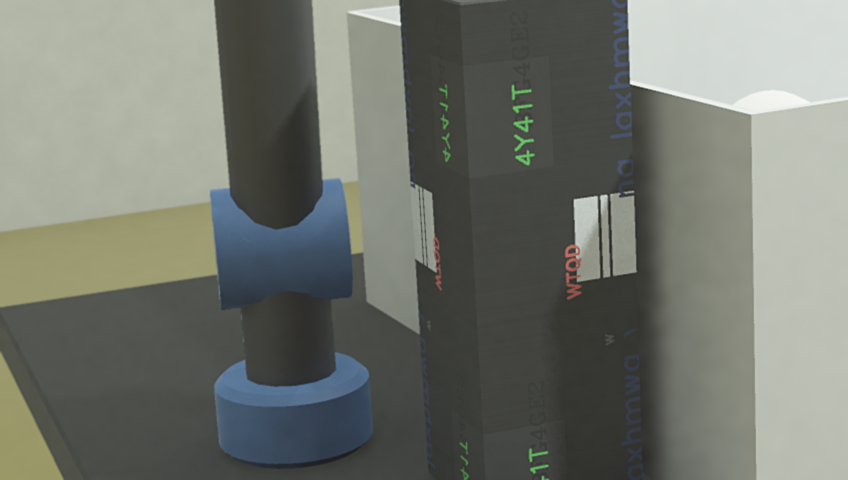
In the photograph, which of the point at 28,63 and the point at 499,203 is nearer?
the point at 499,203

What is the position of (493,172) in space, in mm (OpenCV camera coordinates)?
(27, -26, 699)

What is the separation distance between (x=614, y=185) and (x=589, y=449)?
110 millimetres

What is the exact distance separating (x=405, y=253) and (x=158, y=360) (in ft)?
0.479

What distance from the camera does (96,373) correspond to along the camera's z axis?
96.1 centimetres

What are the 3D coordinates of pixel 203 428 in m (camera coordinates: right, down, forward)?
(-0.106, 0.090, 0.869)

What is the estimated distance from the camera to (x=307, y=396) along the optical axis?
803 mm

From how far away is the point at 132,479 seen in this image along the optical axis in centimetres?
81.0

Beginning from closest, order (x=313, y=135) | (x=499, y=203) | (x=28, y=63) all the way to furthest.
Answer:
(x=499, y=203), (x=313, y=135), (x=28, y=63)

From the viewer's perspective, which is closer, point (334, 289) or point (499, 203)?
point (499, 203)

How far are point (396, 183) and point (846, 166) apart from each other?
351 mm

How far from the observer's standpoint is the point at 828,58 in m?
1.155

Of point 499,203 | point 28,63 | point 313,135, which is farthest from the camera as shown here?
point 28,63

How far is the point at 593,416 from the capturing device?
2.423ft

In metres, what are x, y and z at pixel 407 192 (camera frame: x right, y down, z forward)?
(-0.009, -0.026, 0.978)

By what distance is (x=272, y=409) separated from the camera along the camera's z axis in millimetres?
801

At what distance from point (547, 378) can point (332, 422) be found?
124 mm

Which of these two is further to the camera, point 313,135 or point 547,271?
point 313,135

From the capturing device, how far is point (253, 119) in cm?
77.0

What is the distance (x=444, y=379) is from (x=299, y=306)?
3.36 inches

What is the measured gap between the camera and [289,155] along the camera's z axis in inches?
30.64

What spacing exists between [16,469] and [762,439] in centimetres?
219.3

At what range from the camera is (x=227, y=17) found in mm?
754
